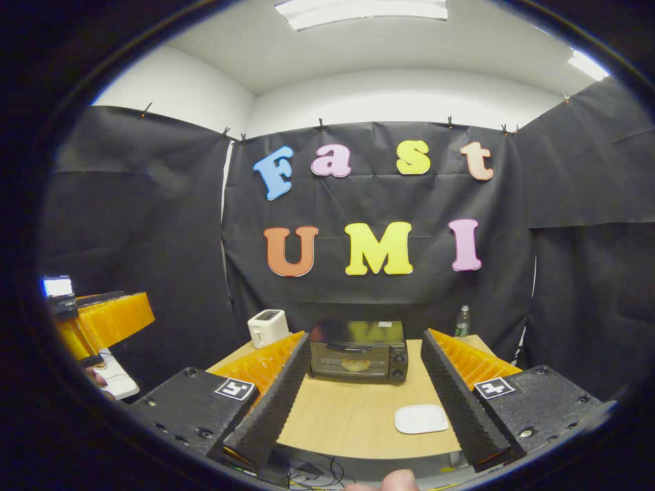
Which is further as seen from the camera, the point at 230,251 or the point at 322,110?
the point at 322,110

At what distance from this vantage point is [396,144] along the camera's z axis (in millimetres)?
1125

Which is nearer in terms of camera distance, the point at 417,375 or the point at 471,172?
the point at 417,375

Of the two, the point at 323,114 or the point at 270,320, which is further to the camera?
the point at 323,114

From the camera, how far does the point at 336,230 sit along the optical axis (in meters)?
1.159

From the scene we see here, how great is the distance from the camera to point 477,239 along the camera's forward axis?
0.973 metres

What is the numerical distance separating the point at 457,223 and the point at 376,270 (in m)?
0.527

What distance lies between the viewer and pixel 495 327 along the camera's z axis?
90.3 cm

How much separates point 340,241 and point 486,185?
0.943 metres

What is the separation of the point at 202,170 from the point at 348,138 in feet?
2.898

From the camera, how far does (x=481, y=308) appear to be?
94.2 centimetres

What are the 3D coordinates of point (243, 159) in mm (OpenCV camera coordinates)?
(-526, -577, 1154)

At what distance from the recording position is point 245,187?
1164 millimetres

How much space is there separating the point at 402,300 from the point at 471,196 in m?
0.776

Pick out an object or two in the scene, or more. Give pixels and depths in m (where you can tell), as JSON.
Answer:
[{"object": "bottle", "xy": [462, 320], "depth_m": 0.775}, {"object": "empty white plate", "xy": [422, 417]}, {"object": "oven", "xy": [359, 359], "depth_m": 0.599}, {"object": "white toaster", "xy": [267, 326], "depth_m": 0.819}]

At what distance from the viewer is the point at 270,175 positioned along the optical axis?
116.6cm

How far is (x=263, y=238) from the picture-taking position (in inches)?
46.88

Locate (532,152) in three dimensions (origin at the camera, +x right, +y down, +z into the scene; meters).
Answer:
(1.219, -0.689, 0.758)
